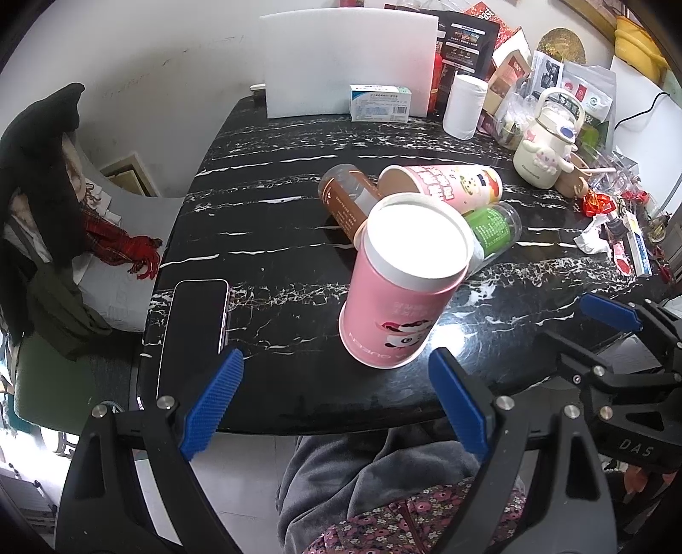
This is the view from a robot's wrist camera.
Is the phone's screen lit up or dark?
Dark
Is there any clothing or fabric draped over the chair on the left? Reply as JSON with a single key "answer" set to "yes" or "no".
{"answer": "yes"}
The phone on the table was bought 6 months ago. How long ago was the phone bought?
6 months ago
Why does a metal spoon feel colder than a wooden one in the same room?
Metal conducts heat away from your hand faster than wood does.
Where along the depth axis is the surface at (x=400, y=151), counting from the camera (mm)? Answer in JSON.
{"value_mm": 410}
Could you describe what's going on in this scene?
A gripper with blue pads is positioned over a glossy dark table with white veining, where several containers are grouped near the middle. Assorted packets and household items crowd the back and right side, and clothing is draped over a chair on the left. Someone seems to be sitting at the near edge of the table.
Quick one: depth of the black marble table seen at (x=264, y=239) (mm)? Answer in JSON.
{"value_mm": 306}
